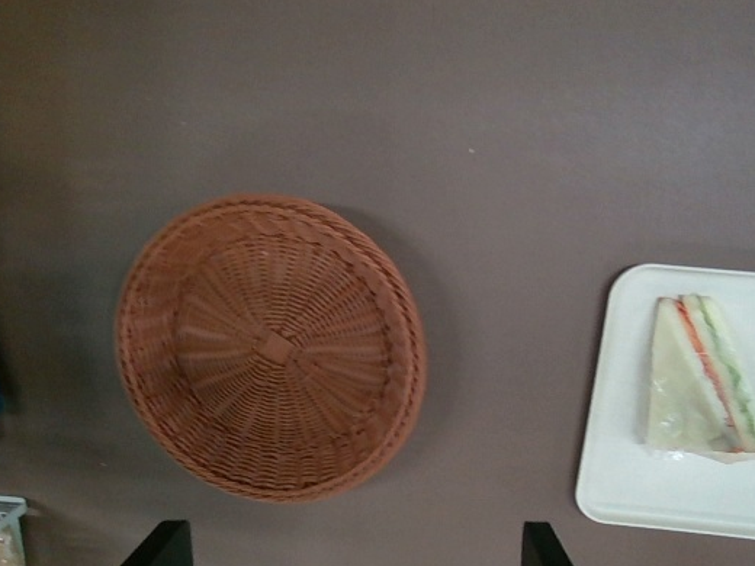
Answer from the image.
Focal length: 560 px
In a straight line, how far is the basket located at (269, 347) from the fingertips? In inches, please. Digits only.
16.2
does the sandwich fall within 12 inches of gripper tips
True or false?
False.
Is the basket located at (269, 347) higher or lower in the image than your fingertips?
Higher.
